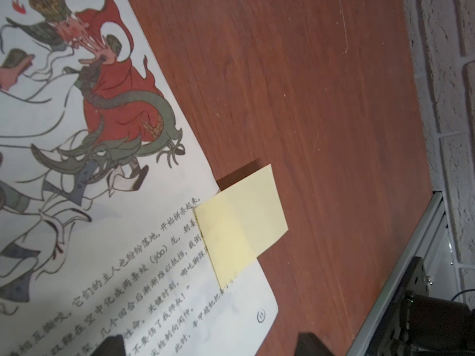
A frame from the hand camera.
Sideways, where's the larger sticky note @ 242,223 compared to the fingertips (millimeters)?
20 millimeters right
How far past the fingertips, in the pointing direction, is the larger sticky note @ 242,223 (millimeters)?
about 89 millimeters
